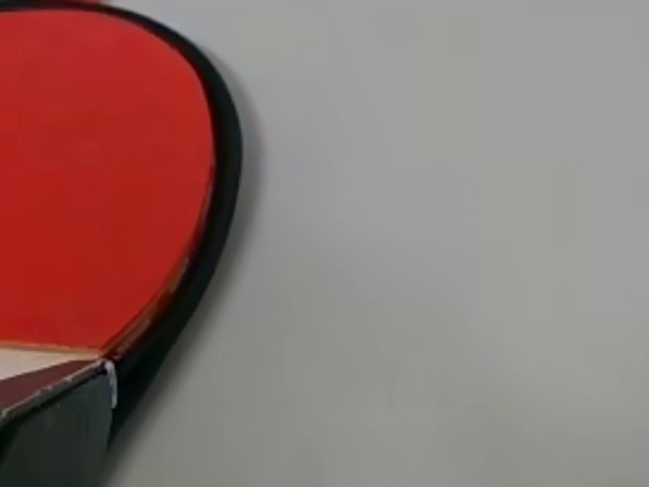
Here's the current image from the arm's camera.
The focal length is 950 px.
The photo places the spot at pixel 239,103 at a depth of 31.5 centimeters.
The photo places the spot at pixel 27,390 at a depth of 8.5 centimeters.
The photo places the spot at pixel 227,125 at a depth of 29.8 centimeters.
The photo places the spot at pixel 182,313 at a depth of 25.8 centimeters.
The photo places the spot at pixel 137,407 at a depth of 25.1 centimeters.
The photo places the spot at pixel 182,94 at a depth of 30.1 centimeters.
